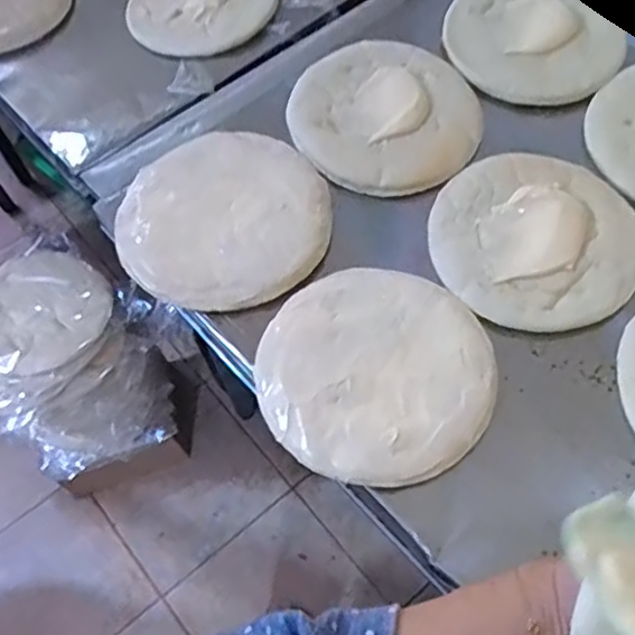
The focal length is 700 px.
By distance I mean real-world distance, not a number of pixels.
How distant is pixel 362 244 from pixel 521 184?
0.169 metres

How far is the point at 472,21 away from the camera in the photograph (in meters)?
0.810

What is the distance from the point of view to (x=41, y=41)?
0.998 metres

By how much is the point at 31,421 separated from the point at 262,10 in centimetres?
65.1

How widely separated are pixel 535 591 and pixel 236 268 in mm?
414

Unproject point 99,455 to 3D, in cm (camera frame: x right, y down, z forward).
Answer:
(-36.9, 23.5, 121.9)

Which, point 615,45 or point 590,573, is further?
point 615,45

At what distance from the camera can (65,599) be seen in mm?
1361

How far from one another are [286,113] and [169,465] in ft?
2.924

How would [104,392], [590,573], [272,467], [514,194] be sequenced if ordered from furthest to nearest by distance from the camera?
[272,467]
[104,392]
[514,194]
[590,573]

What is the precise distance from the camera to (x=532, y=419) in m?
0.593

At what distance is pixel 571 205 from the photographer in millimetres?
663

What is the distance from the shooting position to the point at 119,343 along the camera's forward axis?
105.9 cm

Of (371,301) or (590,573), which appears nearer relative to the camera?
(590,573)

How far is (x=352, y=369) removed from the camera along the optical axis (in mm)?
597

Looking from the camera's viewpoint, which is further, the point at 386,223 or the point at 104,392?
the point at 104,392

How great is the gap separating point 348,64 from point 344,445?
437 mm

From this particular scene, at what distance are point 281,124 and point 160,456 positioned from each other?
886mm

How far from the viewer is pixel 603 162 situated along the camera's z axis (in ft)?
2.344

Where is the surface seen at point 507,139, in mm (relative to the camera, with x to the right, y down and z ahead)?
(203, -189, 739)

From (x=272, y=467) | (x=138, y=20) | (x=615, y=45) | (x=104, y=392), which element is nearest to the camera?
(x=615, y=45)

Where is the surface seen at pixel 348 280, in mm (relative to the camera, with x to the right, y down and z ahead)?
(29, -34, 643)

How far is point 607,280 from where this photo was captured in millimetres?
635
